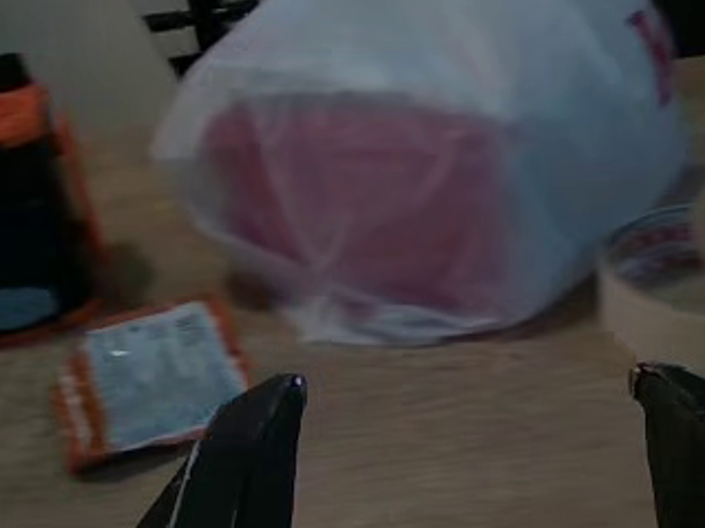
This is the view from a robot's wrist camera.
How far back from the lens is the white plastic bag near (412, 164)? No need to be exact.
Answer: Approx. 29cm
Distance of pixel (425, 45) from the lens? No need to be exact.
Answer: Approx. 30cm
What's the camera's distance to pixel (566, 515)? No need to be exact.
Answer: Approx. 23cm
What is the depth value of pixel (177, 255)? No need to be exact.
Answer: Approx. 41cm
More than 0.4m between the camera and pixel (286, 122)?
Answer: No
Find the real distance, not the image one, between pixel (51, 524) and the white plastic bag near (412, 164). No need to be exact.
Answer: Approx. 15cm
